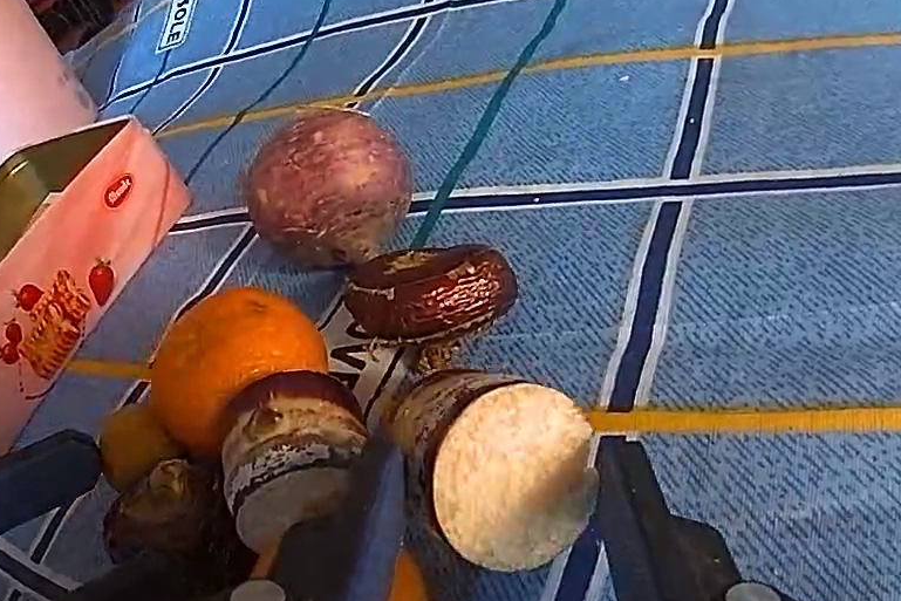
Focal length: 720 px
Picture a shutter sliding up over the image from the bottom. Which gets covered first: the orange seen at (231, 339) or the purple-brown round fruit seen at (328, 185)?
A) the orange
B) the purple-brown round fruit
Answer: A
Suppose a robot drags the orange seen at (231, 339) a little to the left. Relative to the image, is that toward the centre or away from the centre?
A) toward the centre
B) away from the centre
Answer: B
